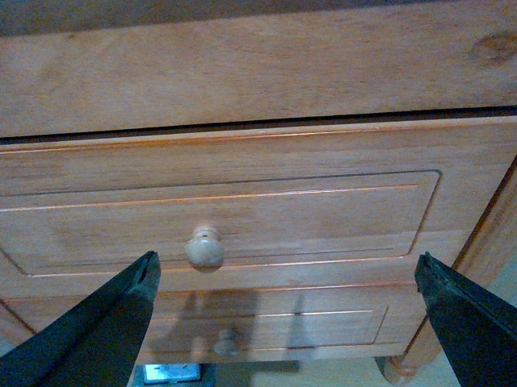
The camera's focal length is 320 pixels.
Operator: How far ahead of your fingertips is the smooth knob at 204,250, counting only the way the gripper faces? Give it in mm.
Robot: 77 mm.
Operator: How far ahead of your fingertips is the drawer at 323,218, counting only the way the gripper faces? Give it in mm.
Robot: 90 mm.
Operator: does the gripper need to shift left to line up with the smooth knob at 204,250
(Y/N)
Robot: Y.
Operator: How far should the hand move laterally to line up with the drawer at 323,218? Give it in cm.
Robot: 3.2 cm to the right.
